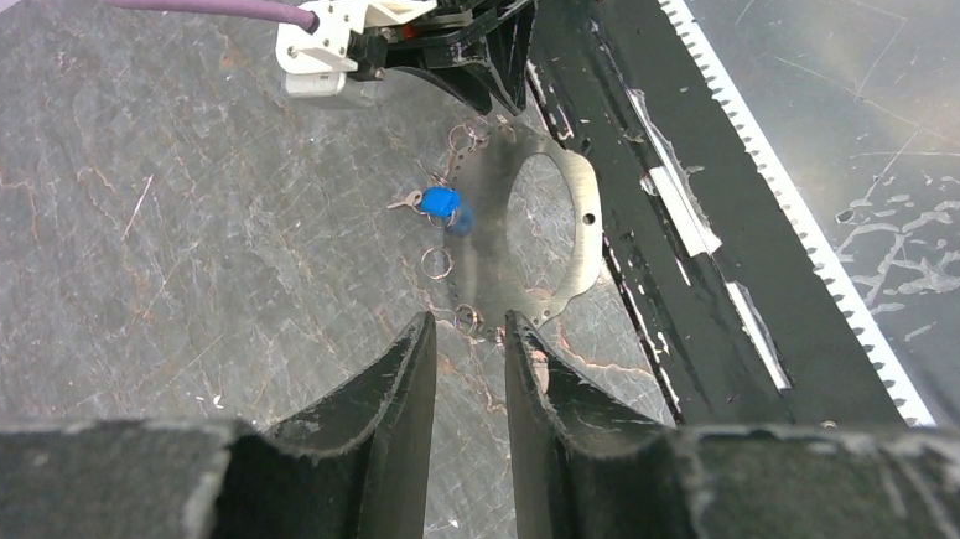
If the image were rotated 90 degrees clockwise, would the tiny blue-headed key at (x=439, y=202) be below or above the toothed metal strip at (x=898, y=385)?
above
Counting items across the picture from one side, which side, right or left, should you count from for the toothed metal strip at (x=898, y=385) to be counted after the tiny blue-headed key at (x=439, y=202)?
left
